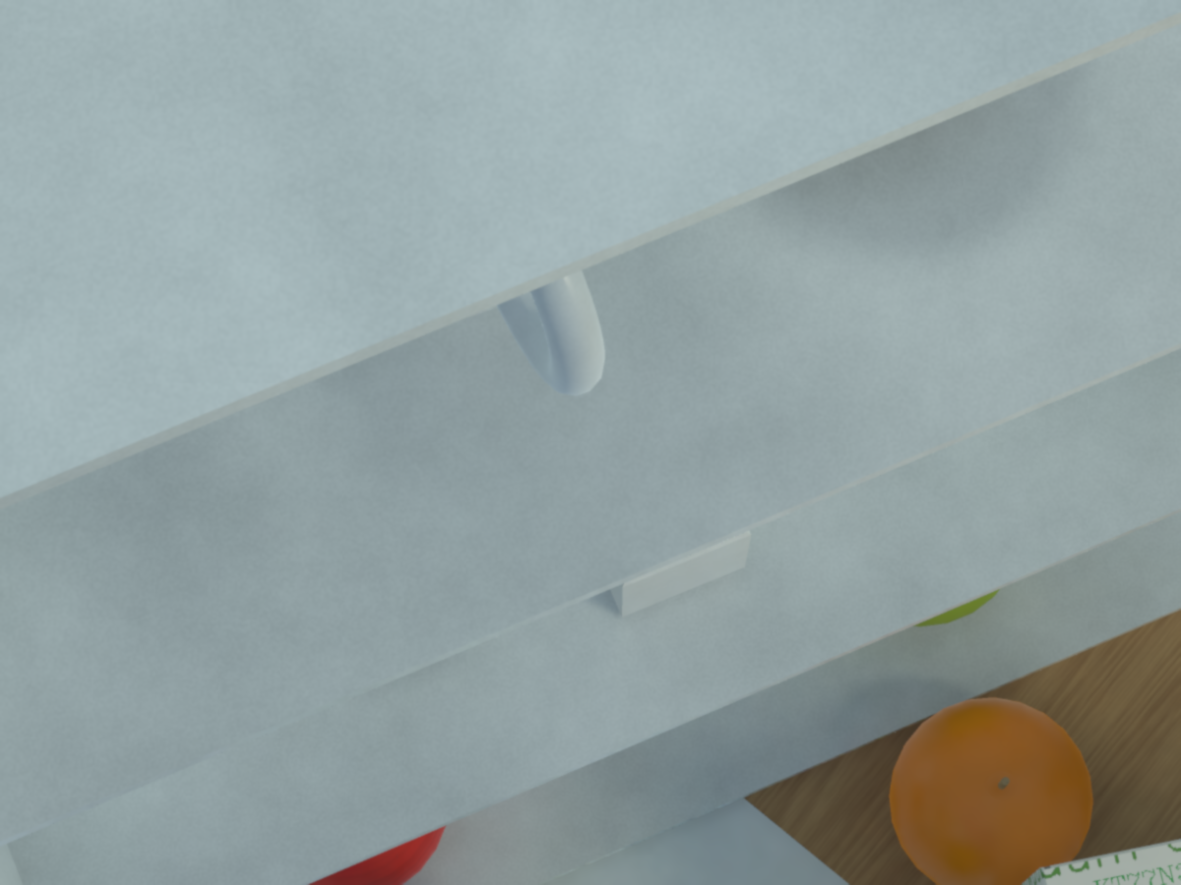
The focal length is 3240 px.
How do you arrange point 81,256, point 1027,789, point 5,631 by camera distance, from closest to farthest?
point 81,256 → point 5,631 → point 1027,789

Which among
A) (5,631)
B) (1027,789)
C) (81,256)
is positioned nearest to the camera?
(81,256)

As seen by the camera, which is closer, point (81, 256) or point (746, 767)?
point (81, 256)

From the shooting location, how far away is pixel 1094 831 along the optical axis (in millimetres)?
1071

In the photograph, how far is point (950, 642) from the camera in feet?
3.550

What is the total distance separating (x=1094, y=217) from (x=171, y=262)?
0.921ft

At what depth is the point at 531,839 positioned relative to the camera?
106.7 centimetres

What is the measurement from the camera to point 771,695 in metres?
1.078

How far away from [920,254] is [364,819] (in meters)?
0.268

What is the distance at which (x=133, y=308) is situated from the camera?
0.424 meters

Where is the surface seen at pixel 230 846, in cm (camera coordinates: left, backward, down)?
(9.4, -84.6, 10.6)

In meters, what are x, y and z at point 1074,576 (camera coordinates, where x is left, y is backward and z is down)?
(-0.163, -1.087, 0.045)

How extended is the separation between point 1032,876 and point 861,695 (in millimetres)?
156

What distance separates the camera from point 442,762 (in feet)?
2.794

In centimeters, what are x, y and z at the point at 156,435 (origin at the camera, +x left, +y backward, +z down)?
(5.6, -42.0, -0.1)

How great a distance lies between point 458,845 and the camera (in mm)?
1066

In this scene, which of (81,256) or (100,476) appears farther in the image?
(100,476)

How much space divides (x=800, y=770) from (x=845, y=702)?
0.090 ft

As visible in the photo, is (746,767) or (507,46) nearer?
(507,46)

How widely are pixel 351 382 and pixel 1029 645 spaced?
481 millimetres

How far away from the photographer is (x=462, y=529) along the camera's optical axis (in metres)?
0.642

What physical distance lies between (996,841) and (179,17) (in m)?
0.636

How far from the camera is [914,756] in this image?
1.032 metres
